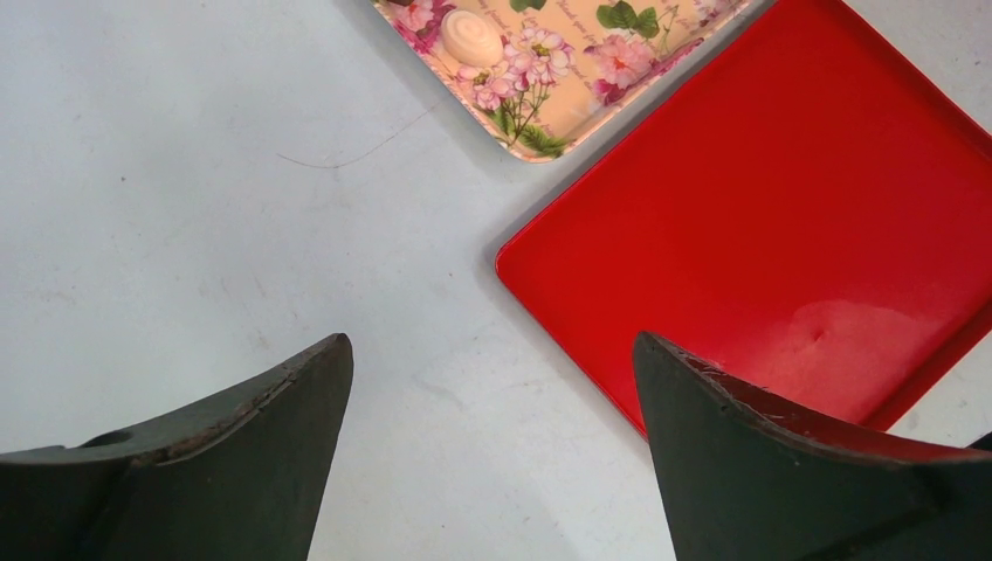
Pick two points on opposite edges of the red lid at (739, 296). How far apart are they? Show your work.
Physical span: about 24.9 cm
Edge pixels: (618, 405), (954, 105)
Span in pixels = sqrt((954 - 618)^2 + (405 - 105)^2) = 450 px
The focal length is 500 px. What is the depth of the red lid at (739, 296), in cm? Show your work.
Distance = focal length * physical span / span in pixels = 500 * 24.9 / 450 = 27.7 cm
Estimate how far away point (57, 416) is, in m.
0.277
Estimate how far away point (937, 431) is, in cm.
26.0
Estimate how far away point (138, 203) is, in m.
0.290
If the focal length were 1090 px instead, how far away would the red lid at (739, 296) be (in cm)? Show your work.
Distance = focal length * physical span / span in pixels = 1090 * 24.9 / 450 = 60.3 cm
